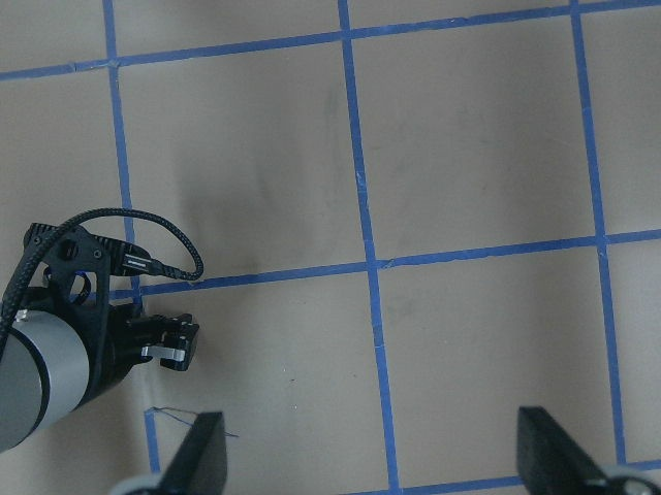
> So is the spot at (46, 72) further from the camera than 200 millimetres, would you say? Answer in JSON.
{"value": true}
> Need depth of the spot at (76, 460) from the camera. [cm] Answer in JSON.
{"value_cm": 50.4}
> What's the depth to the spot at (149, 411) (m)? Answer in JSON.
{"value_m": 0.502}
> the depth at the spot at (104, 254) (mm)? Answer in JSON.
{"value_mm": 340}
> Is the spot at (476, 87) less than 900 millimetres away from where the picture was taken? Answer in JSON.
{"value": true}
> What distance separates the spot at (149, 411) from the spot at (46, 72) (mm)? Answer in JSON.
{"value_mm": 370}
